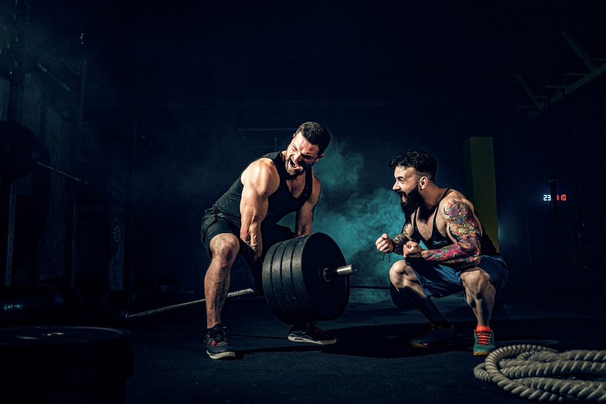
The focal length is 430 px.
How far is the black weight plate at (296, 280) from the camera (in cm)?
194.6
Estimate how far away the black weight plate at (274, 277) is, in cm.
199.8
